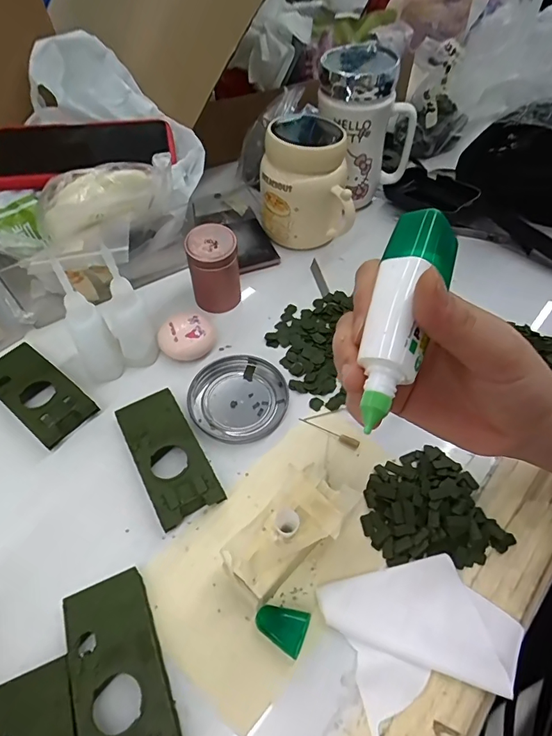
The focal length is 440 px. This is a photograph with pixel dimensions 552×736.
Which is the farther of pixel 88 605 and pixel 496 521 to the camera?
pixel 496 521

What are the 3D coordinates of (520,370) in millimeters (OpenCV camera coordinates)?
(104, 1, 187)

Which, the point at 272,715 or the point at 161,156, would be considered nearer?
the point at 272,715

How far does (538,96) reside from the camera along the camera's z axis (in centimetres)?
41.8

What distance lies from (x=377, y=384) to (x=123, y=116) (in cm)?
41.6

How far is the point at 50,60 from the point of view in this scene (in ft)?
1.365

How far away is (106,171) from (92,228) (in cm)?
4.9

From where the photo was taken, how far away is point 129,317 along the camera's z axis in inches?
13.58

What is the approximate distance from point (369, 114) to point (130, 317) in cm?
29.7

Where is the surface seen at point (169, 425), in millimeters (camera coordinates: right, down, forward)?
(-81, 43, 332)

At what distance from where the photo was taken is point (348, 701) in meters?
0.246

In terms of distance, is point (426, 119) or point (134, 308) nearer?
point (134, 308)

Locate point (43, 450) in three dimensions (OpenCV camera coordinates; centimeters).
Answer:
(-17.4, 6.2, 32.8)

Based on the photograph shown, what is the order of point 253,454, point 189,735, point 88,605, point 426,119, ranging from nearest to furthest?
point 189,735 < point 88,605 < point 253,454 < point 426,119

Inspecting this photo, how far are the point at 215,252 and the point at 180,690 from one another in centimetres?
30.5

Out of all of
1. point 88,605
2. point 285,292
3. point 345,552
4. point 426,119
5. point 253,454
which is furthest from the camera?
point 426,119

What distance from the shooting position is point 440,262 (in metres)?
0.192

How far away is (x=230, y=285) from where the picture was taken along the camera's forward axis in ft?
1.305

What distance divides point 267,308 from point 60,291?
0.639 ft

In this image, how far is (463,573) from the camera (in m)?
0.285

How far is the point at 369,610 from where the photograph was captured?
0.264 meters

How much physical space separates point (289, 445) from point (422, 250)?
0.625 feet

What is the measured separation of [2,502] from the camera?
1.021 ft
